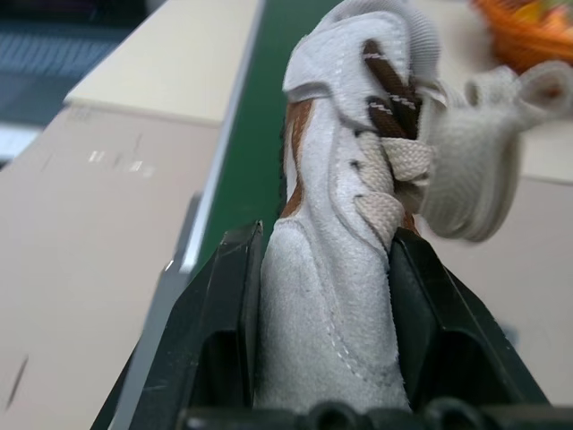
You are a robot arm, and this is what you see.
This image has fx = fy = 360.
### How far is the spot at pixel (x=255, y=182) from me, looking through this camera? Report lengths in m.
0.188

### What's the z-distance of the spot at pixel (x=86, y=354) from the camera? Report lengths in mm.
194

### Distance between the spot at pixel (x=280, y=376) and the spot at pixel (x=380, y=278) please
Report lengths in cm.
2.9

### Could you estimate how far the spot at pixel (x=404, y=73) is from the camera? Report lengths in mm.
99

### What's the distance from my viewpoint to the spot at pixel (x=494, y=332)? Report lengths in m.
0.062

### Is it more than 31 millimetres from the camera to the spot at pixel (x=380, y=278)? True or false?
true

